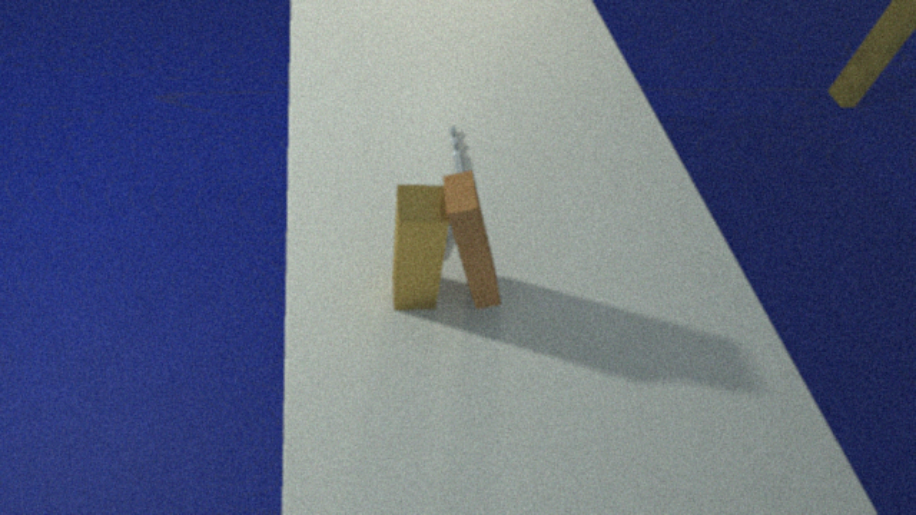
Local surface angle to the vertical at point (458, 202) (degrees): 73
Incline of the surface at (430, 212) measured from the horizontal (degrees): 0
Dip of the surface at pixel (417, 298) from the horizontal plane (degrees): 90
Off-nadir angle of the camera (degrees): 39
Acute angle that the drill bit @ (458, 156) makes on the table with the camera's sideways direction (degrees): 83
